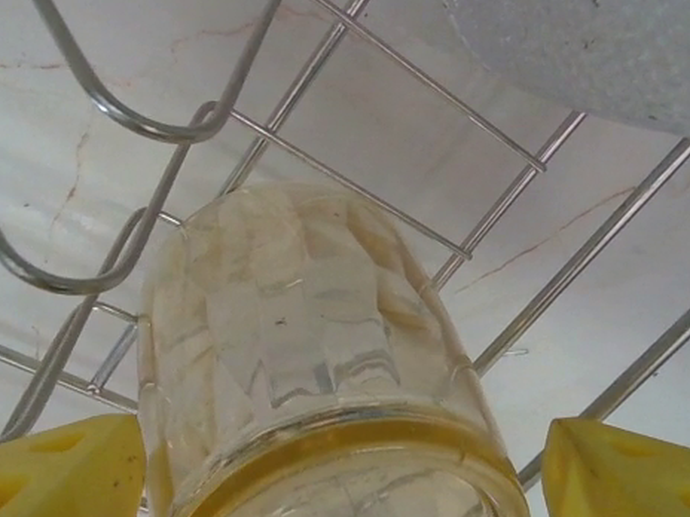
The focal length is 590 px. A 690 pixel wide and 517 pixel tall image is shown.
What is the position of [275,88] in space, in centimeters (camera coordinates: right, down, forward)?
(-1.8, -4.6, 15.4)

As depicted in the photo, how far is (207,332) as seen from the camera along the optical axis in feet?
0.33

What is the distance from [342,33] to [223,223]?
6.2cm

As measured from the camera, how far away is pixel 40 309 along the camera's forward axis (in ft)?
0.57

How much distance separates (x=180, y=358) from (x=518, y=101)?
119 millimetres

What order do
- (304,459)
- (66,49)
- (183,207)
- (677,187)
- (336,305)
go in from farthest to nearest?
(677,187)
(183,207)
(66,49)
(336,305)
(304,459)

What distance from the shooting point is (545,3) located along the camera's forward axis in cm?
8.9

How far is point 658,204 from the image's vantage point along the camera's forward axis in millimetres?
189

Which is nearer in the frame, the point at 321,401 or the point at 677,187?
the point at 321,401

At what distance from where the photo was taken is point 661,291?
206 millimetres

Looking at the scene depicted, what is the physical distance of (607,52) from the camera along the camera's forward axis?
3.19 inches

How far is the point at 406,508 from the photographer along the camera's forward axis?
8.5cm

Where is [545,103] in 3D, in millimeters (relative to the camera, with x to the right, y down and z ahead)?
(58, -45, 167)

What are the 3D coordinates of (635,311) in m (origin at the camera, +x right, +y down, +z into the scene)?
(0.103, 0.019, 0.209)

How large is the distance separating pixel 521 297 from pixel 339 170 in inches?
3.10

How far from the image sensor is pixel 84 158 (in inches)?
6.12

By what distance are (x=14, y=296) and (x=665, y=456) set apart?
0.557 ft

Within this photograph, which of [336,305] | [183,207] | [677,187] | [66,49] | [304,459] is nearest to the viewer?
[304,459]

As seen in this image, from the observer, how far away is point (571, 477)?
0.09 meters

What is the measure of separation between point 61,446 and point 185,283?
0.04 metres

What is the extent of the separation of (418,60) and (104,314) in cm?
12.0

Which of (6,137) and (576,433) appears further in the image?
(6,137)

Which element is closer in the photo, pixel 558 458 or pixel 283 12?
pixel 558 458
